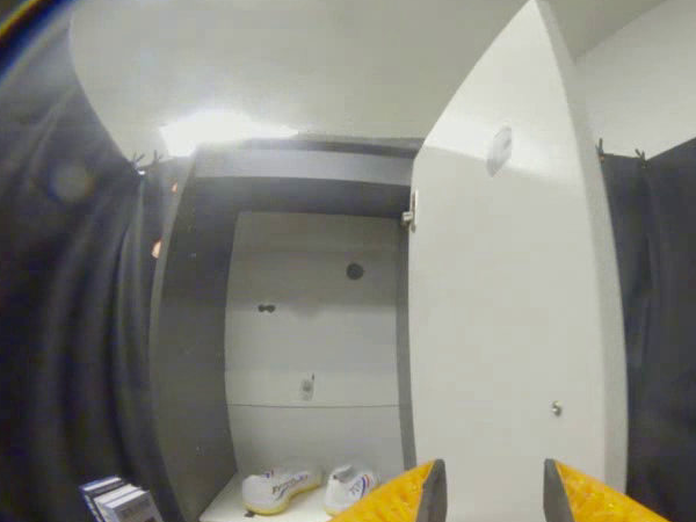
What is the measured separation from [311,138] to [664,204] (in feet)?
3.127

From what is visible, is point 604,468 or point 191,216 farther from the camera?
point 191,216

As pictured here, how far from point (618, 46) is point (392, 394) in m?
1.817

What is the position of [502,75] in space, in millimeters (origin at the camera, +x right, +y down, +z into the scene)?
(115, -195, 284)

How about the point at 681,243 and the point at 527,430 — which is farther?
the point at 681,243

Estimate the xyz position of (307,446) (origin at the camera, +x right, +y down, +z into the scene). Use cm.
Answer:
(-11.2, 40.8, 68.7)

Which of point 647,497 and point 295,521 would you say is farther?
point 647,497

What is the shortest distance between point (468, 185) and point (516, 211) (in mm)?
113

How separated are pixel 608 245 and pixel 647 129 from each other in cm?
126.9

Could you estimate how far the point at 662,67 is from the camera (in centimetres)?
87.1

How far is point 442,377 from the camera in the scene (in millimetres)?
352

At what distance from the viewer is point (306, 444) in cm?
68.8

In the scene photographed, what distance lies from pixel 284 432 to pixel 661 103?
1.555m

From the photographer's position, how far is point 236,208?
79.0 centimetres

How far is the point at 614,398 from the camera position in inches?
4.85

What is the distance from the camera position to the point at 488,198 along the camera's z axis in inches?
11.02

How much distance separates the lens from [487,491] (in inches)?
8.88

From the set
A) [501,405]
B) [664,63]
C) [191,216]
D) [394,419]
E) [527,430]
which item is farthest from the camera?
[664,63]

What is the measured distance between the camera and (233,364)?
2.420ft

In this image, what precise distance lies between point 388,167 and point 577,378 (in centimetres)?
52.0

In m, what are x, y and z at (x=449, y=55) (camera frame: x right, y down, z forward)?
(0.365, -1.186, 1.601)

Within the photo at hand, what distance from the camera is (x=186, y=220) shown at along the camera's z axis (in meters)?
0.549

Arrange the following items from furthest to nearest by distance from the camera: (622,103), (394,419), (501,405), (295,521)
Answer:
1. (622,103)
2. (394,419)
3. (295,521)
4. (501,405)
